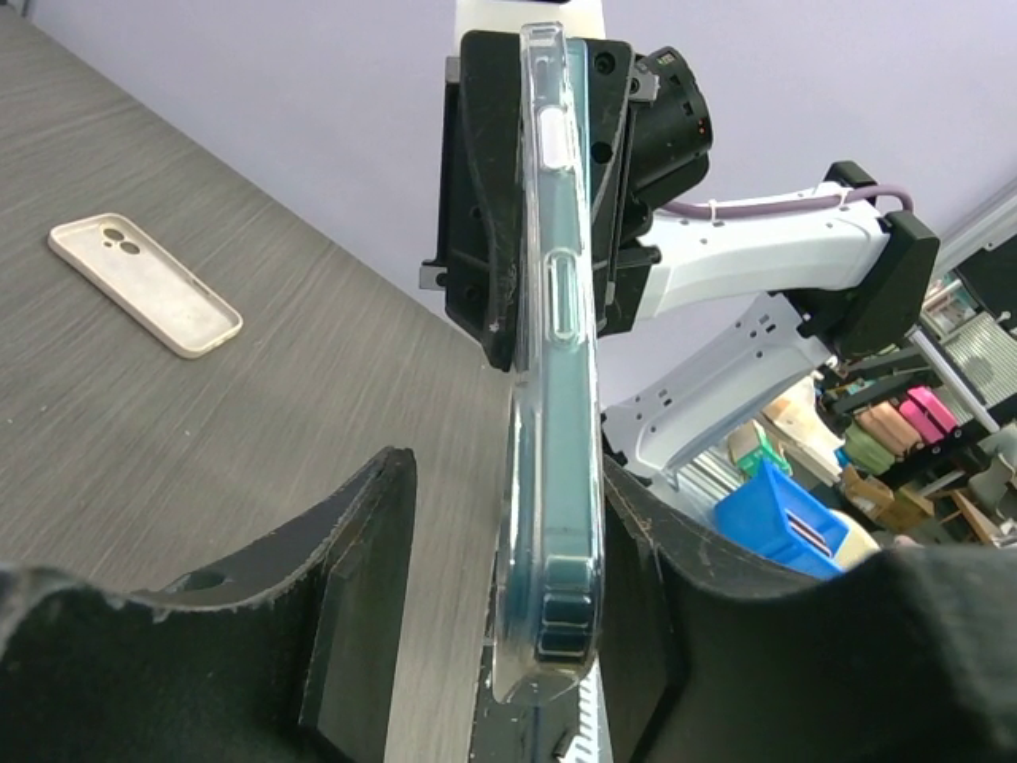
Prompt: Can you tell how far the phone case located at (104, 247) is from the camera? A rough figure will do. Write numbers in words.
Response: fifty-three centimetres

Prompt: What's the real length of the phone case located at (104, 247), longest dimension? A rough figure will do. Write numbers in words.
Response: sixteen centimetres

